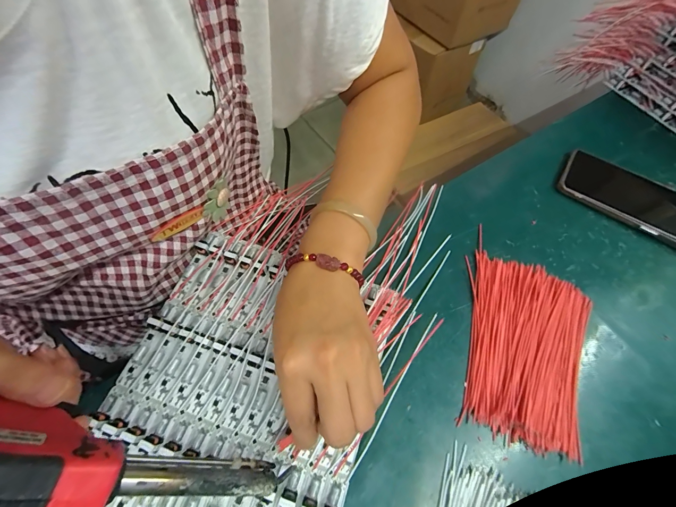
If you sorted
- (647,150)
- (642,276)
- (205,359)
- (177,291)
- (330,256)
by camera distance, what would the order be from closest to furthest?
(330,256), (205,359), (177,291), (642,276), (647,150)

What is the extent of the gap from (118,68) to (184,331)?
0.184 meters

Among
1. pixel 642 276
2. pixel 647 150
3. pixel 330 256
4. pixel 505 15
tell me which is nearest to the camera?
pixel 330 256

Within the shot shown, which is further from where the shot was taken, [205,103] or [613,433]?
[613,433]

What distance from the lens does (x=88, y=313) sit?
27.4cm

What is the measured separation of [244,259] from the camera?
0.912ft

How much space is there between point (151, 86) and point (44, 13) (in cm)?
4.4

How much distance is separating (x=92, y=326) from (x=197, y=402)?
16.8cm

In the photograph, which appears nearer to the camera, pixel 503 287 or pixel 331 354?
pixel 331 354

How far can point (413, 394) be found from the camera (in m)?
0.251

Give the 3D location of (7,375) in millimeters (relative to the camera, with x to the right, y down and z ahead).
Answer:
(-174, 64, 161)

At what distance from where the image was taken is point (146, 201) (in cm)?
18.9

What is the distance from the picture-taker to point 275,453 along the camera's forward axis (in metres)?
0.225

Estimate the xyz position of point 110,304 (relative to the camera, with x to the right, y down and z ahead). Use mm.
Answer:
(-201, 45, 270)

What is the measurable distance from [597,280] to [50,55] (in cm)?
44.0

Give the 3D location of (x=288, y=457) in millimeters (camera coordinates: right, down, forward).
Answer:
(-36, 150, 224)

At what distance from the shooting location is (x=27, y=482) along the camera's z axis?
122 mm

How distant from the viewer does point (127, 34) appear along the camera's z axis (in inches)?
5.70

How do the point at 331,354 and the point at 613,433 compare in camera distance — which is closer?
the point at 331,354

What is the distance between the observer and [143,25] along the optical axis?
148 millimetres

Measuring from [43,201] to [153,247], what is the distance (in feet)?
0.321

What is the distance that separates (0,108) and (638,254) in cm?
51.6

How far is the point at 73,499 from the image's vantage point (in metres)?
0.128
